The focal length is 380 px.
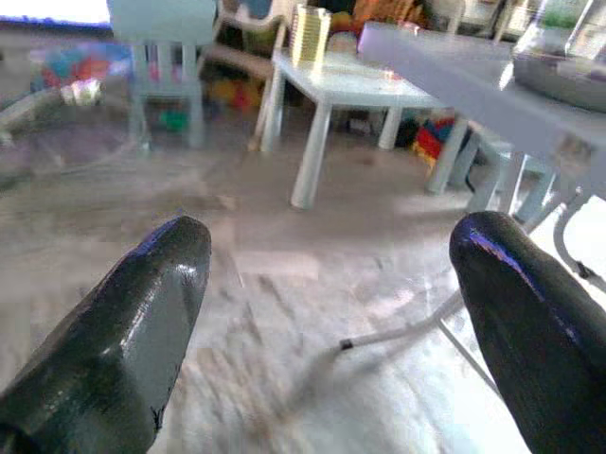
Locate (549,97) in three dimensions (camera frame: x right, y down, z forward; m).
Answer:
(0.279, -0.141, 0.436)

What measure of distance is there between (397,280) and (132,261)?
1.240m

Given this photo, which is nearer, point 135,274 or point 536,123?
point 135,274

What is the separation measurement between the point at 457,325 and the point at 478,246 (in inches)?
46.34

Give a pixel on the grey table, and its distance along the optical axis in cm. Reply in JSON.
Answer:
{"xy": [445, 81], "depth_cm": 47.6}

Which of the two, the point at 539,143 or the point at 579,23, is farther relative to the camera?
the point at 579,23

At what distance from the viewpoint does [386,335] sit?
3.212 ft

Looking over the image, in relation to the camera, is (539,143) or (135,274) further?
(539,143)

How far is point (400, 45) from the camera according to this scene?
21.36 inches

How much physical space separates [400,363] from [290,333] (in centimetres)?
29.8

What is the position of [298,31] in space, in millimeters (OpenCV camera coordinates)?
(-20, -717, 1443)

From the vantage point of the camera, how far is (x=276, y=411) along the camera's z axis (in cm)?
85.7

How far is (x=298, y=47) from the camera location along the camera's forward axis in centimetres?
147.4

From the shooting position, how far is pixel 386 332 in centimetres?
107.7

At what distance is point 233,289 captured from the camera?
3.622 ft

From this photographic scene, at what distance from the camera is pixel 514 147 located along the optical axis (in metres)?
0.405

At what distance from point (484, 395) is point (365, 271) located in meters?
0.474

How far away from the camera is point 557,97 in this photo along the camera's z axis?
425 mm
